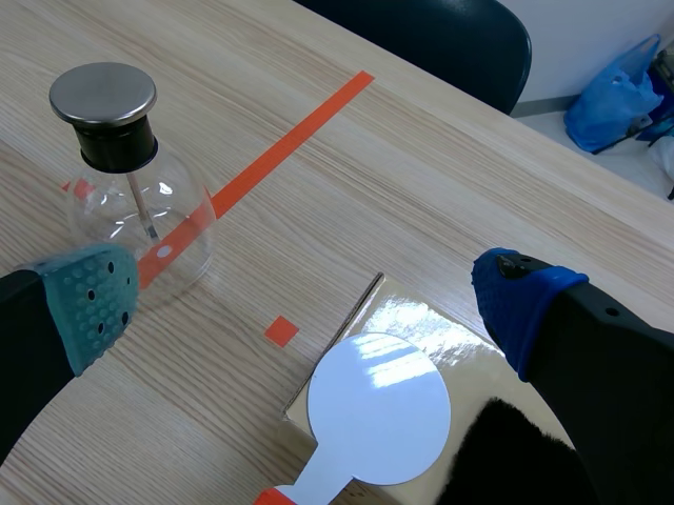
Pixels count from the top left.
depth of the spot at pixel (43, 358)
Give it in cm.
8
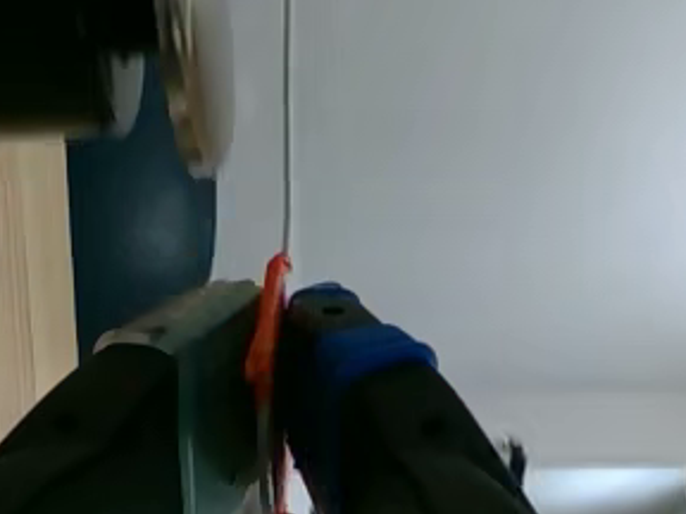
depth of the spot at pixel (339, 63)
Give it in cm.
142
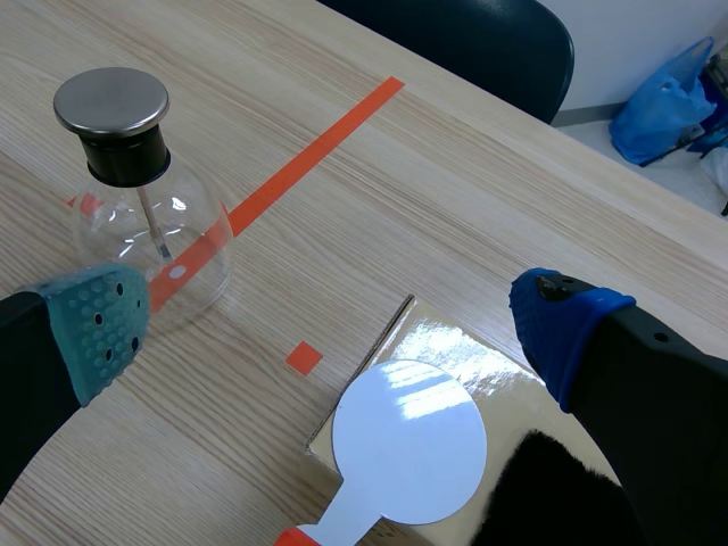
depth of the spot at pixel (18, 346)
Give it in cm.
7
